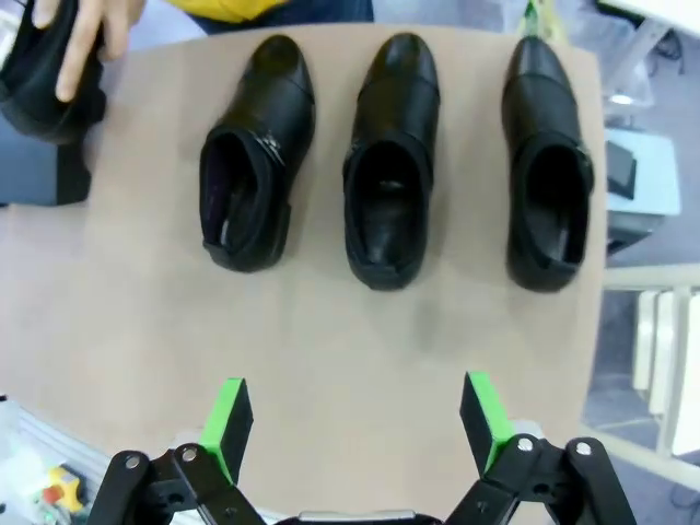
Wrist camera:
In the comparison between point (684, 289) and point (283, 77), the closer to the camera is point (283, 77).
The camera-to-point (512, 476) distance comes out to 0.08m.
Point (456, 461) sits 0.38m from the camera.
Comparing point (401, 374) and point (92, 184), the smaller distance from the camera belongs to point (401, 374).
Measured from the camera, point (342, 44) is 0.42m away.
